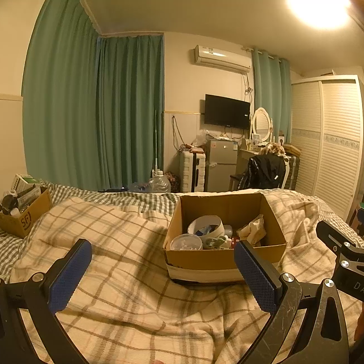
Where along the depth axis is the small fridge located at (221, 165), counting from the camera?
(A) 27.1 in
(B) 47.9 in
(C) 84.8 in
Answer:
(C)
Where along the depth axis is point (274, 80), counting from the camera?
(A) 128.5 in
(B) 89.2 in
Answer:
(B)
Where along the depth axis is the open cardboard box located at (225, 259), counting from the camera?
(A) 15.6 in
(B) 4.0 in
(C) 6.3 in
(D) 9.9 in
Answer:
(D)
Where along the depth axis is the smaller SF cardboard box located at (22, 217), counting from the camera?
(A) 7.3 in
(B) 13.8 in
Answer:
(B)
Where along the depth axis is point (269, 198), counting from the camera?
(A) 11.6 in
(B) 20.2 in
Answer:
(B)
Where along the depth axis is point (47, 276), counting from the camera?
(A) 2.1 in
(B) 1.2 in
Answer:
(A)
